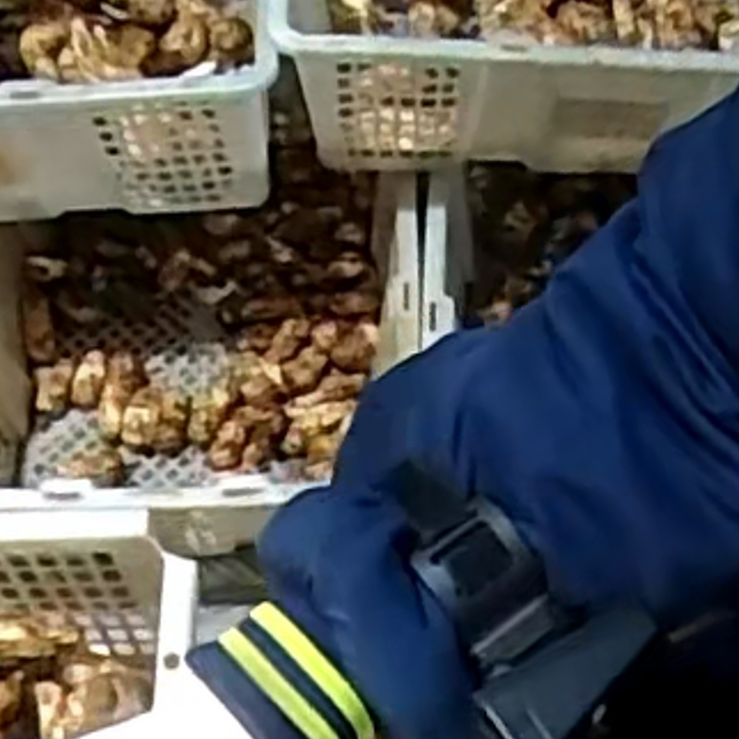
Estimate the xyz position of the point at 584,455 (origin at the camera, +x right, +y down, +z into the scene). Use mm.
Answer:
(70, 28, 420)

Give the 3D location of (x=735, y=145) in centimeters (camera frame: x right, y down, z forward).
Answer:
(10.7, -6.6, 37.3)

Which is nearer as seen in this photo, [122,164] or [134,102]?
[134,102]

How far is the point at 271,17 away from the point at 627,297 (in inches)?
18.34

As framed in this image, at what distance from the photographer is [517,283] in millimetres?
1112

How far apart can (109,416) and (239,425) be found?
0.368 feet

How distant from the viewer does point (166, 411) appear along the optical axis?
1065 mm

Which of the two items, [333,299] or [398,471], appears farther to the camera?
[333,299]

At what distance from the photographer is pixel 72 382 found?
1.076m

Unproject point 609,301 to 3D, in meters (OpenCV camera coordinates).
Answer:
(0.083, -0.023, 0.445)

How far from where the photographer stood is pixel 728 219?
0.374m

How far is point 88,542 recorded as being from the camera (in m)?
0.604

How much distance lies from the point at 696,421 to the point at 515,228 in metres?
0.725

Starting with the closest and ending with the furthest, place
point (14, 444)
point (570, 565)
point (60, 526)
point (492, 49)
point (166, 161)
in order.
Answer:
point (570, 565) → point (60, 526) → point (492, 49) → point (166, 161) → point (14, 444)

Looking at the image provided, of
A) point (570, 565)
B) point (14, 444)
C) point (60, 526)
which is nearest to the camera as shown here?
point (570, 565)

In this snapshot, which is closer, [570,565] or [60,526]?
[570,565]

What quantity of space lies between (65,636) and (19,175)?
0.372 metres

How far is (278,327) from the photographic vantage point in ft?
3.537

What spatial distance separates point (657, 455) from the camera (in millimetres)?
420

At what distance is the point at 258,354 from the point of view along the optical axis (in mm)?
1075

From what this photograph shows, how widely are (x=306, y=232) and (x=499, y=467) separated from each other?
722 mm

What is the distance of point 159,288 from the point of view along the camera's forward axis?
1123 mm

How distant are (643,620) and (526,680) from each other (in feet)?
0.148
